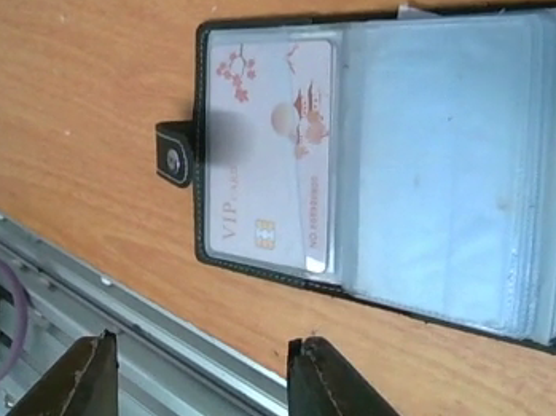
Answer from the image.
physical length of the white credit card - 9 centimeters
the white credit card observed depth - 24 centimeters
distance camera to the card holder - 23 centimeters
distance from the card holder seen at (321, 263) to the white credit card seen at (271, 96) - 7 centimeters
